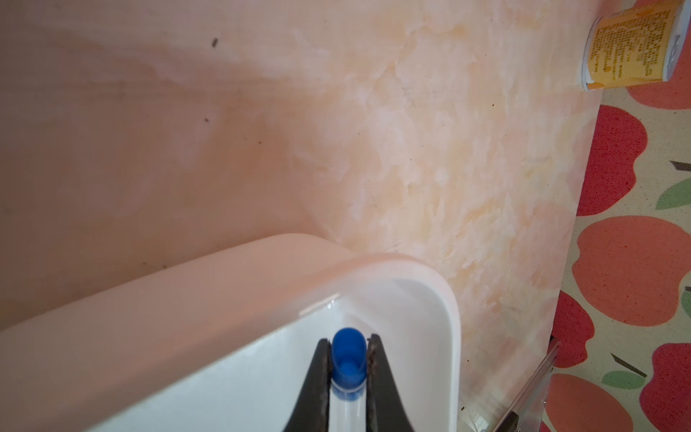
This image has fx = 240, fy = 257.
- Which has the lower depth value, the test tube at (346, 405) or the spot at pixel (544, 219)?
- the test tube at (346, 405)
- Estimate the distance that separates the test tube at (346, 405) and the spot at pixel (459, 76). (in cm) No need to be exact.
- 18 centimeters
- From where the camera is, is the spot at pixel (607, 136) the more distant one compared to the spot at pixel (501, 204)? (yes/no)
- yes
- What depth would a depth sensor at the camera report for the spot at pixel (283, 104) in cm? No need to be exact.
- 10 centimeters
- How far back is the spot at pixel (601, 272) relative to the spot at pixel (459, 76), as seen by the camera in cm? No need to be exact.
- 29 centimeters
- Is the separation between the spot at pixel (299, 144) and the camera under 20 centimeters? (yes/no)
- yes
